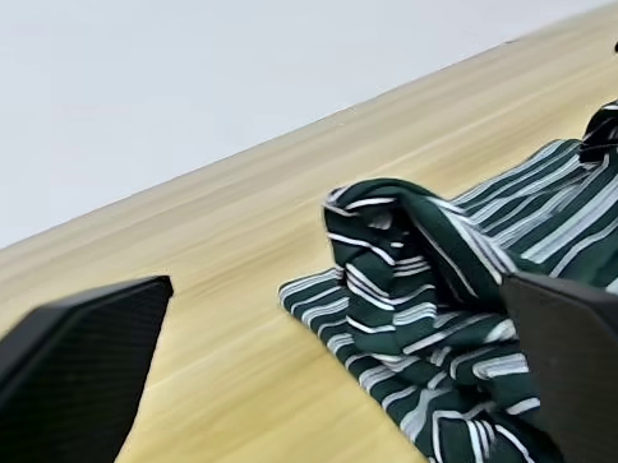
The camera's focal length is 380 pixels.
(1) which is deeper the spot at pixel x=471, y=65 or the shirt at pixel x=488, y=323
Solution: The spot at pixel x=471, y=65
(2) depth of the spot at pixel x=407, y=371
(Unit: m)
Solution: 0.203m
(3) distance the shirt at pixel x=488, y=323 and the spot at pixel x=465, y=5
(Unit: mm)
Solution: 741mm
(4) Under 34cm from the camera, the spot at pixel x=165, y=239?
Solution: No
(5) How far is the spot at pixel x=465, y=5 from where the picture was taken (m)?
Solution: 0.749m
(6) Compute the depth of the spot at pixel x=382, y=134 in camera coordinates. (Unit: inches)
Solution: 22.5in
